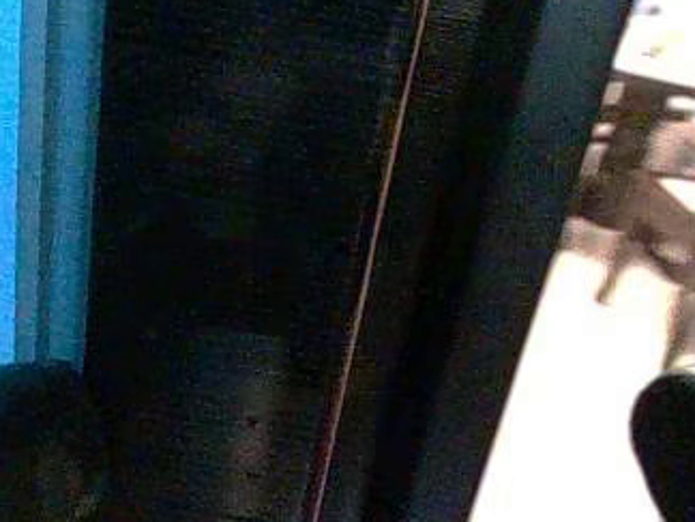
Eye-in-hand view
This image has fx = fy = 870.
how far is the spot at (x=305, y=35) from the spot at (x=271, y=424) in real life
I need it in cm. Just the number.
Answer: 4.5
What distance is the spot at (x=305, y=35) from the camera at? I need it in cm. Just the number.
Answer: 8.5
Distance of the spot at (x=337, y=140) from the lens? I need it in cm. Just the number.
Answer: 8.8
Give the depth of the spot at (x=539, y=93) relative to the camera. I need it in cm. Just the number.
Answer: 9.0
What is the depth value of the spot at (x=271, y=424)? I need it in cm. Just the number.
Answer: 10.2
